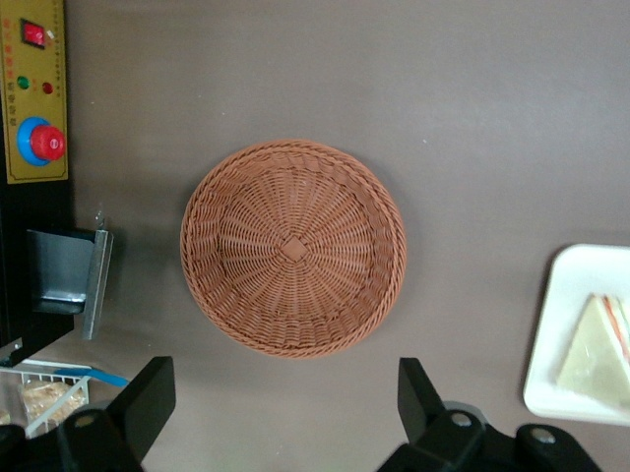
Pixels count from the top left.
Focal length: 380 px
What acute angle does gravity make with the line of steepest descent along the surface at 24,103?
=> Roughly 2°.
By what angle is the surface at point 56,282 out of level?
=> Roughly 17°.
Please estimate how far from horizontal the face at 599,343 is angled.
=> Roughly 3°.
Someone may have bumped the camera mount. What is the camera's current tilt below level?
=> Roughly 75°.
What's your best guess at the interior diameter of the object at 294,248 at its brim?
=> Roughly 0.273 meters.
